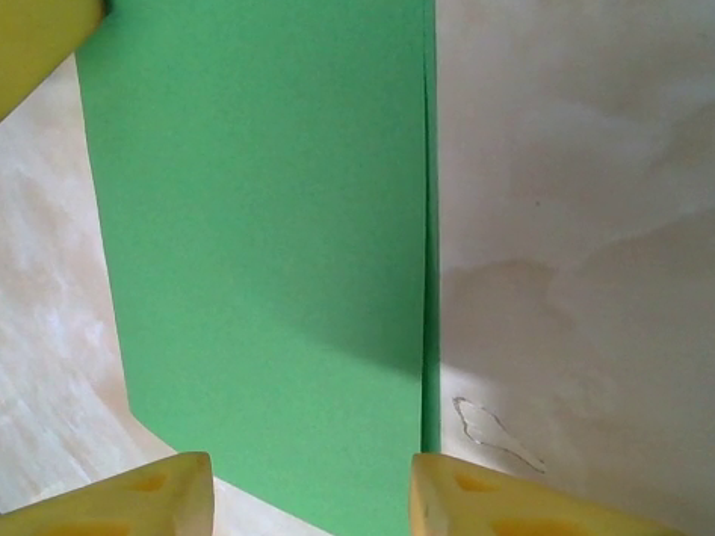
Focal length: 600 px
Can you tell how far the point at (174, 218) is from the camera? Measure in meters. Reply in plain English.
From the lens, the point at (174, 218) is about 0.134 meters away.
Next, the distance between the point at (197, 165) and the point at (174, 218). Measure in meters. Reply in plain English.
The estimated distance from the point at (174, 218) to the point at (197, 165) is 0.017 meters.
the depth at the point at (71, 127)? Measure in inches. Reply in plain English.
From where the picture was taken, the point at (71, 127) is about 5.9 inches away.
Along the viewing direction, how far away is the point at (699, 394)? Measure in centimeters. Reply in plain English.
The point at (699, 394) is at a depth of 7.7 centimeters.
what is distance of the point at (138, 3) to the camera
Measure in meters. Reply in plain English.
Looking through the camera, the point at (138, 3) is about 0.117 meters away.
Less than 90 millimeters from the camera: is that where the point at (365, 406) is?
nope
